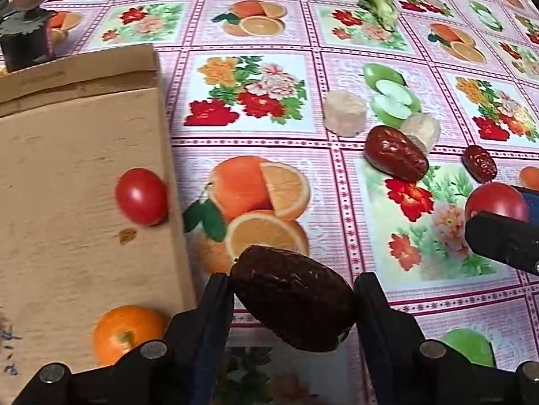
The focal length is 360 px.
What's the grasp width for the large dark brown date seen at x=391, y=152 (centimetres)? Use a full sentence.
Edge to edge, the large dark brown date seen at x=391, y=152 spans 2.8 cm.

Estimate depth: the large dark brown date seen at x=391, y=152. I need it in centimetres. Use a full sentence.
The large dark brown date seen at x=391, y=152 appears at a camera distance of 22.3 cm.

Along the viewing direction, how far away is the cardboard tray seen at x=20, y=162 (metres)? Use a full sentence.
Looking through the camera, the cardboard tray seen at x=20, y=162 is about 0.202 m away.

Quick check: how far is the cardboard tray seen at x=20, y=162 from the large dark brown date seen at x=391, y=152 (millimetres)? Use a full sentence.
The segment joining the cardboard tray seen at x=20, y=162 and the large dark brown date seen at x=391, y=152 has a length of 262 mm.

